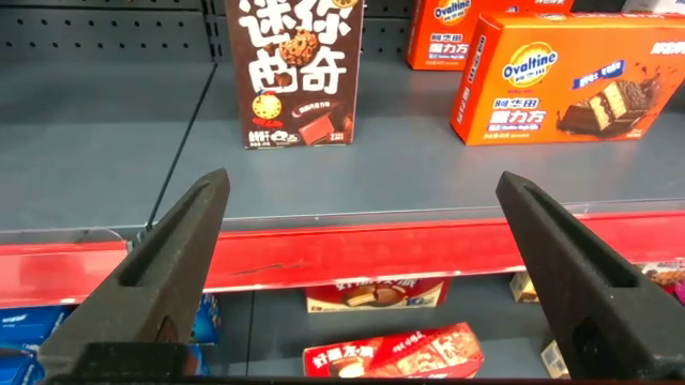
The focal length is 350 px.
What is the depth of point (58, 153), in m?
0.280
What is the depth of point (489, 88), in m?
0.282
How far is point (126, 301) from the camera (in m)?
0.071
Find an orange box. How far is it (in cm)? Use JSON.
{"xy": [567, 75], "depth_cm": 28.2}
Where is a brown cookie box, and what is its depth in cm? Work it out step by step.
Position in the image: (294, 70)
Edges: (237, 74), (358, 74)
Size in the image = 358 - 237 = 121 px
Physical size: about 9.4 cm
Depth = focal length * physical size / size in the image = 350 * 9.4 / 121 = 27.2 cm
